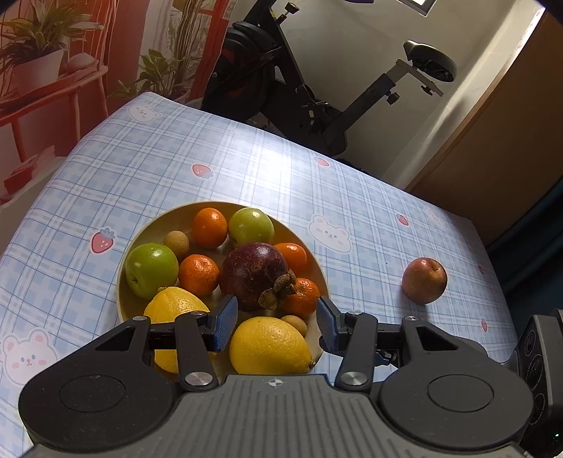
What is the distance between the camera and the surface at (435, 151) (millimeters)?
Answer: 686 mm
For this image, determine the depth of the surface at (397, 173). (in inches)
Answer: 40.1 in
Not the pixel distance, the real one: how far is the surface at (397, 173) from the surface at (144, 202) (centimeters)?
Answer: 102.0 cm
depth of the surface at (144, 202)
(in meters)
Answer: 0.268 m
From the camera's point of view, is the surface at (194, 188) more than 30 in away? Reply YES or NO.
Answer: NO
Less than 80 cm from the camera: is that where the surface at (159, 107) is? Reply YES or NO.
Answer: YES
